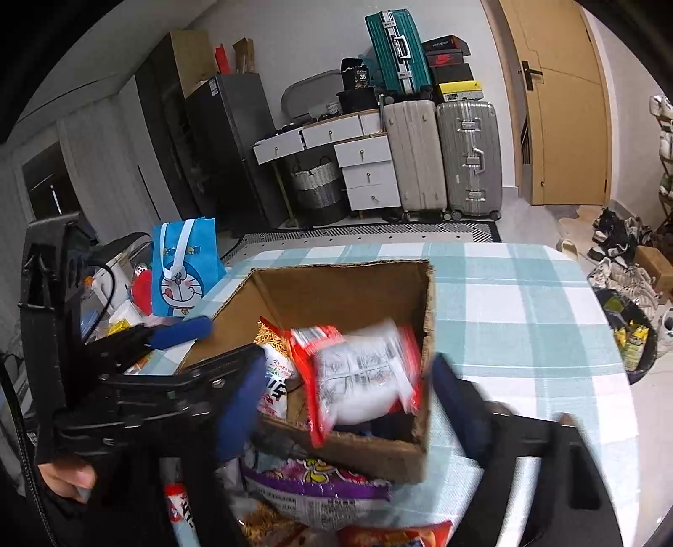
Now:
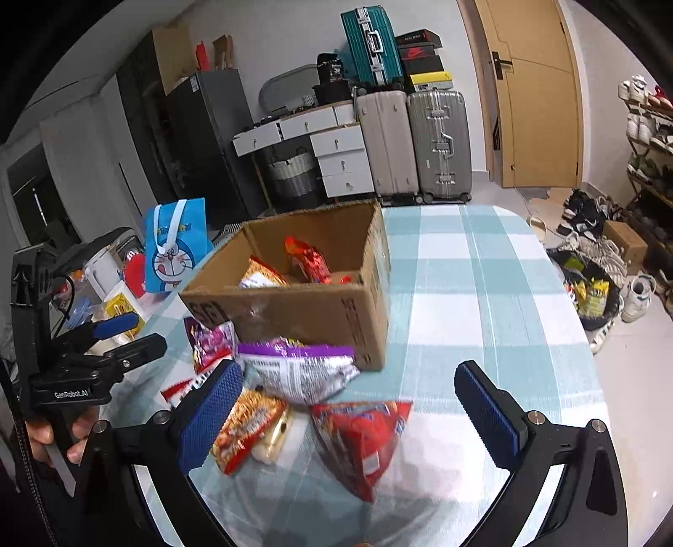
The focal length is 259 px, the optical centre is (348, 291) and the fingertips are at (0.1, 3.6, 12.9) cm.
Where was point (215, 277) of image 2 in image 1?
[220, 338]
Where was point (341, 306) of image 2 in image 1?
[386, 460]
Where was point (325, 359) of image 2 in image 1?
[355, 502]
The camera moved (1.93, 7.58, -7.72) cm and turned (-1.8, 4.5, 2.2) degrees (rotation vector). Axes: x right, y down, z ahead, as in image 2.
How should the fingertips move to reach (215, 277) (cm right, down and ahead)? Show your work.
Match in image 1: (220, 338)
Lens distortion: too large to triangulate
Depth by eye ~ 31.0 cm
Right of the camera ~ -17.7 cm
Down from the camera ~ -1.8 cm
Offset = (right, down, depth) - fingertips = (-17.7, -1.8, 31.0) - (0.1, 3.6, 12.9) = (-17.8, -5.4, 18.1) cm
Between the fingers? no
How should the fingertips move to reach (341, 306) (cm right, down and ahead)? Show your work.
Match in image 1: (386, 460)
Lens distortion: too large to triangulate
Depth by eye ~ 20.5 cm
Right of the camera = (x - centre x) * depth / focal length = (341 - 348) * 20.5 / 259 = -0.6 cm
Down from the camera = (y - centre y) * depth / focal length = (306 - 291) * 20.5 / 259 = 1.2 cm
Offset = (right, down, depth) - fingertips = (-0.6, 1.2, 20.5) - (0.1, 3.6, 12.9) = (-0.7, -2.4, 7.6) cm
Between the fingers? no
